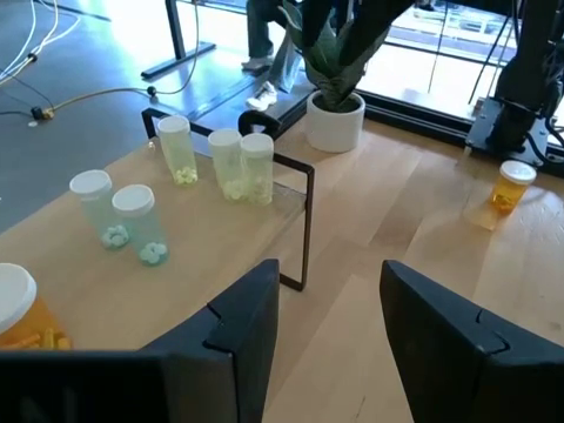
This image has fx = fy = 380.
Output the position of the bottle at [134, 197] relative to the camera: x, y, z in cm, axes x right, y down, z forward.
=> (-11.1, -1.2, 26.1)
